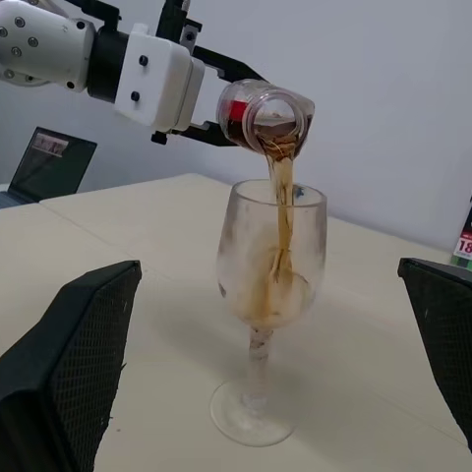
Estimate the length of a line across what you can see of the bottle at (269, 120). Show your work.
Physical size ≈ 5.8 cm
Edge pixels: (219, 101), (307, 134)
Size in pixels = √((307 − 219)² + (134 − 101)²) = 94 px
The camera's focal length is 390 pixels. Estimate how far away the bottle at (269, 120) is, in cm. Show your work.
Depth = focal length × physical size / size in pixels = 390 × 5.8 / 94 = 24.1 cm
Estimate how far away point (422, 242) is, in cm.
63.4
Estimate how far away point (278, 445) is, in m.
0.264
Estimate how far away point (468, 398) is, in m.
0.074
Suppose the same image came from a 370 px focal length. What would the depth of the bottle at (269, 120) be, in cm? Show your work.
Depth = focal length × physical size / size in pixels = 370 × 5.8 / 94 = 22.8 cm
